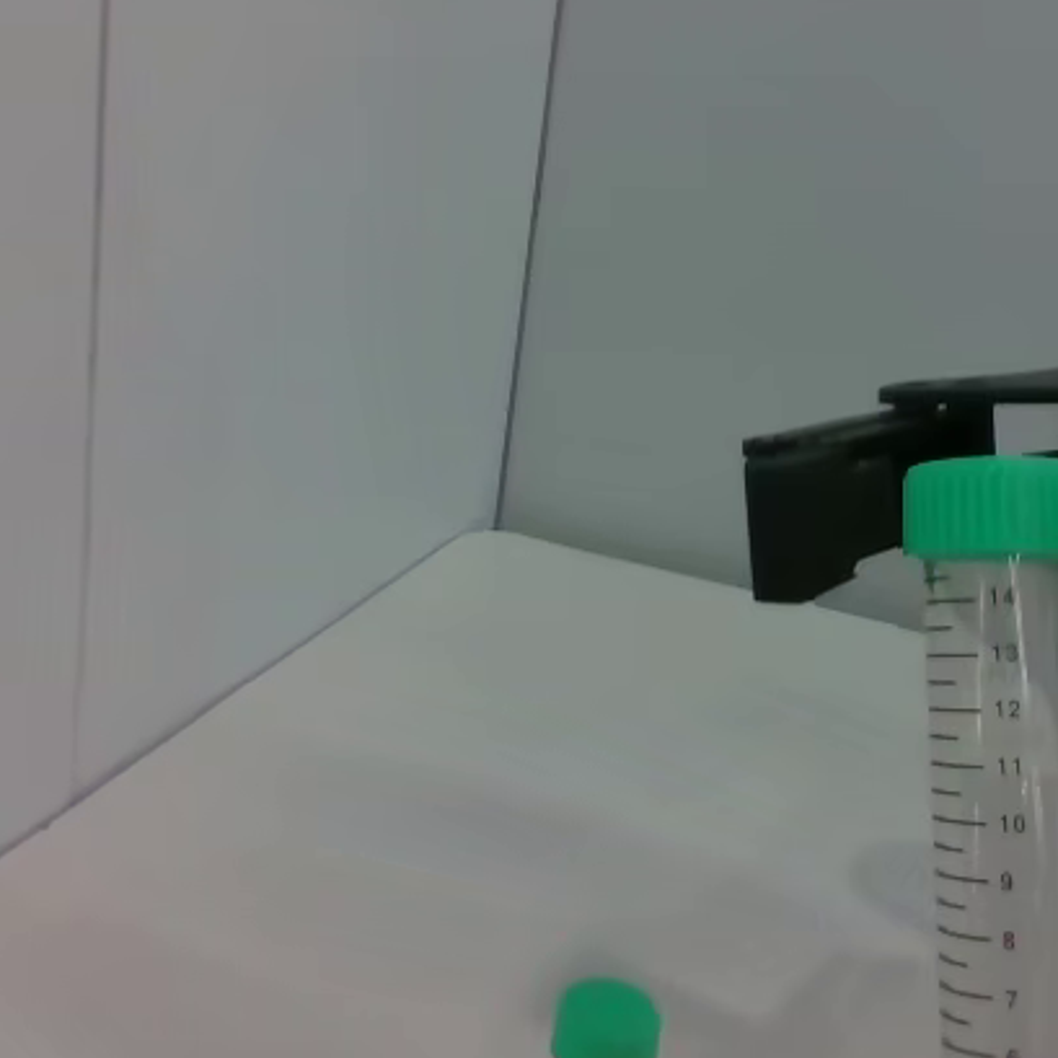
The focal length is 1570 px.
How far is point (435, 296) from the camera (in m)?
0.730
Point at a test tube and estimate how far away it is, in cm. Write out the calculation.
Location: (606, 1038)
Opposite edges: (554, 1037), (658, 1037)
Size in the image = 658 - 554 = 104 px
Real size ~ 1.9 cm
Depth = focal length * real size / size in the image = 1570 * 1.9 / 104 = 28.7 cm
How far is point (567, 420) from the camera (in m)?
0.853
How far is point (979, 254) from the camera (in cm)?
76.7
